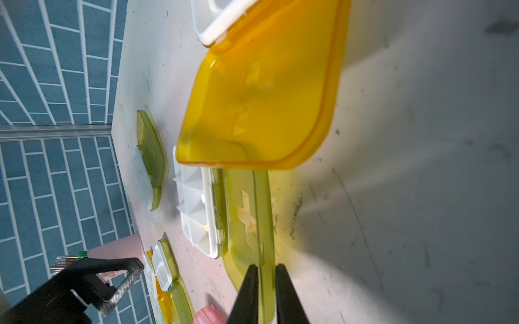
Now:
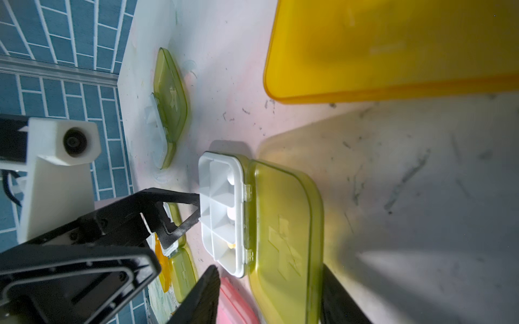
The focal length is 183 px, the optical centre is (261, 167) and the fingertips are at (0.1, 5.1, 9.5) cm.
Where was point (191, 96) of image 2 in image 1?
[166, 148]
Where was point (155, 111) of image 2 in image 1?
[141, 161]
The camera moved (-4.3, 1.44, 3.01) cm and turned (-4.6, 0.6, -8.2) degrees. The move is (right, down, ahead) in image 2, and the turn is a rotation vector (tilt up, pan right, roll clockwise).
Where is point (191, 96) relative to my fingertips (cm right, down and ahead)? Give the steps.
Match in image 1: (166, 148)
Lens distortion: small
Corrected for the turn = (166, 148) rotated by (4.6, -0.6, 8.2) degrees = (167, 119)
Shift in x = 167 - 191 = -24 px
Pixels from centre = 167 - 261 = -94 px
Depth = (focal length * move right - pixels from centre * move ahead) / shift = (183 * (-4.3) - (-94) * 3.01) / (-24) = (-786.9 - (-282.94)) / (-24) = -503.96 / (-24) = 21.0 cm
Right of the camera ~ -8.0 cm
Down from the camera ~ -7.6 cm
From the fingertips = (right, down, depth) - fingertips = (-8.0, -7.6, 21.0) - (0.1, 5.1, 9.5) = (-8.1, -12.7, 11.5) cm
Between the fingers? no
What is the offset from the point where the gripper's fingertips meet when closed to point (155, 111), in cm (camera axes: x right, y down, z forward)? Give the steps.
Match in image 1: (141, 161)
Lens distortion: small, but non-square pixels can throw off triangulation
Estimated depth ~ 26.3 cm
Right of the camera ~ -15.2 cm
Down from the camera ~ -7.4 cm
From the fingertips = (right, down, depth) - fingertips = (-15.2, -7.4, 26.3) - (0.1, 5.1, 9.5) = (-15.3, -12.5, 16.8) cm
Between the fingers? no
